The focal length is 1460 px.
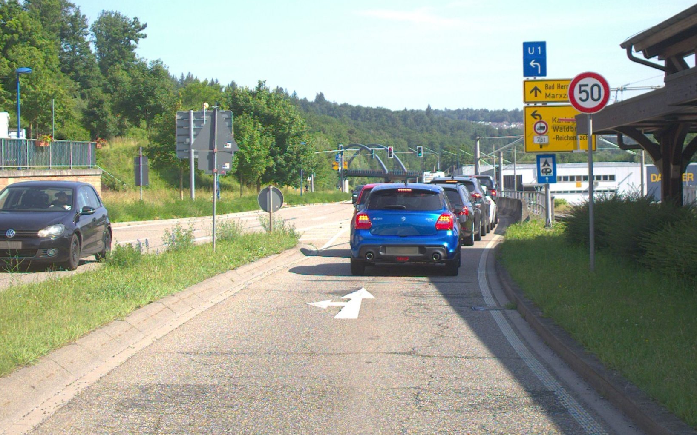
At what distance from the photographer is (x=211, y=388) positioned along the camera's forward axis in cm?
1030

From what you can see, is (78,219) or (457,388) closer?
(457,388)

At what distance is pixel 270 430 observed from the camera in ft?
28.2

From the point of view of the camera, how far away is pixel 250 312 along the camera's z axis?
15934mm

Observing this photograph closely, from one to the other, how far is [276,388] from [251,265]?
475 inches

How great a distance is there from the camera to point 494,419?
29.9 feet

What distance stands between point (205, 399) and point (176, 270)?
373 inches

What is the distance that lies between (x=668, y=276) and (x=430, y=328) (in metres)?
5.82

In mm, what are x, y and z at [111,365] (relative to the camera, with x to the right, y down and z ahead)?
(-1844, 1148, 11342)

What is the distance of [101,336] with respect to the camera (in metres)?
12.1

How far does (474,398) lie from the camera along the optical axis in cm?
1000

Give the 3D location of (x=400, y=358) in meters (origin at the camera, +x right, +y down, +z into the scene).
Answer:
(0.43, 1.16, 12.05)

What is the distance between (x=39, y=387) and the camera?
377 inches

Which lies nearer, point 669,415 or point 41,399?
point 669,415

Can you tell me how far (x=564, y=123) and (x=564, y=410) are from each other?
27.5 metres

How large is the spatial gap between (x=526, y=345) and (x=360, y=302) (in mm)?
4582

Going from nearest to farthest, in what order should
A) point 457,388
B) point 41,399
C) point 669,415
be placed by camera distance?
point 669,415
point 41,399
point 457,388

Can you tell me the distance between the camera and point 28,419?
8843 millimetres

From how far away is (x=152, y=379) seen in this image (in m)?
10.6

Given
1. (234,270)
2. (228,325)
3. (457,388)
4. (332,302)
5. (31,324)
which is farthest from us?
(234,270)

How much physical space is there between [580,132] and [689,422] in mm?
28640

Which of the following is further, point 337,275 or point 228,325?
point 337,275

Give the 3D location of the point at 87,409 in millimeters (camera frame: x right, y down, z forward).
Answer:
(-1627, 1189, 9103)
